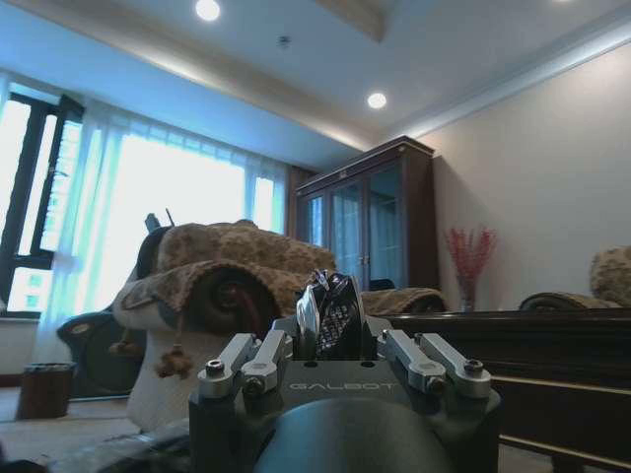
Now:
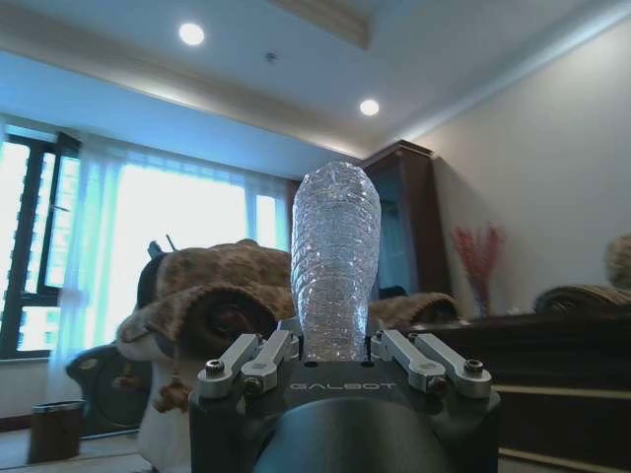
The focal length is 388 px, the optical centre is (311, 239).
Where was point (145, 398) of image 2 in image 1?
[136, 367]
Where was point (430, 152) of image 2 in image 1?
[431, 150]
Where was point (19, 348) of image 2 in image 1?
[9, 308]
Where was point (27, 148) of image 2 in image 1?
[28, 107]
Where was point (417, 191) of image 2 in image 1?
[416, 188]
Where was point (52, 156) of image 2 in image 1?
[54, 118]
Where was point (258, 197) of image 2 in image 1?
[258, 179]
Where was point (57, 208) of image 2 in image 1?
[57, 172]
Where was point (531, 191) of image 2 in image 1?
[526, 199]
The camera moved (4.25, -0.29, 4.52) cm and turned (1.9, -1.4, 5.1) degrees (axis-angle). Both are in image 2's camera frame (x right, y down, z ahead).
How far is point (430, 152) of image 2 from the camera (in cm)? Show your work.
In image 1: (431, 150)
Lens distortion: small
With the camera's turn undone = (431, 150) rotated by (-1.9, 1.4, -5.1) degrees = (433, 152)
Shift in x = 433 − 430 = 3 px, too small to triangulate
Depth ≈ 336.5 cm
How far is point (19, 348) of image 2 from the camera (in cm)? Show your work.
In image 1: (9, 308)
Lens distortion: small
With the camera's turn undone = (9, 308) rotated by (-1.9, 1.4, -5.1) degrees = (29, 346)
Shift in x = 29 − 19 = 10 px
Pixels from centre = 29 − 311 = -282 px
Depth = (focal length × move right − pixels from centre × move ahead) / shift = (388 × 4.25 − (-282) × 4.52) / 10 = (1649 − (-1274.64)) / 10 = 2923.64 / 10 = 292.4 cm
